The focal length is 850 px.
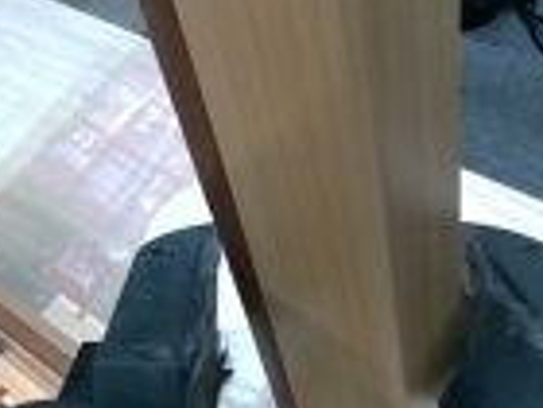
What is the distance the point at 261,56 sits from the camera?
68 millimetres

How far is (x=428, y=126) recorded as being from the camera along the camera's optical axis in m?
0.074

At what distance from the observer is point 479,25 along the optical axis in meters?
1.814

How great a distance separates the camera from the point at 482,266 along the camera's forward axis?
9.2 centimetres

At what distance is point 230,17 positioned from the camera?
2.62 inches

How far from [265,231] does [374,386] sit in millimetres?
22

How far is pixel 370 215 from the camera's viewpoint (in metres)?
0.073

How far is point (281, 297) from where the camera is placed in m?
0.090

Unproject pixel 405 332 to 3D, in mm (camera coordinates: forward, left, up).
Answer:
(83, -13, -13)

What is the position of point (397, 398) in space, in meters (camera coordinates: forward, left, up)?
(0.089, -0.013, -0.021)

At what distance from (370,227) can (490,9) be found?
5.985ft

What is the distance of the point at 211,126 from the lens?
0.076 metres

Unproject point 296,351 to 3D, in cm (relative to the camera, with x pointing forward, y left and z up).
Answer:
(9.6, -0.3, -1.7)

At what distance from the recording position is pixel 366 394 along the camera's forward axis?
0.092 m

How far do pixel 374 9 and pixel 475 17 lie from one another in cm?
180.8
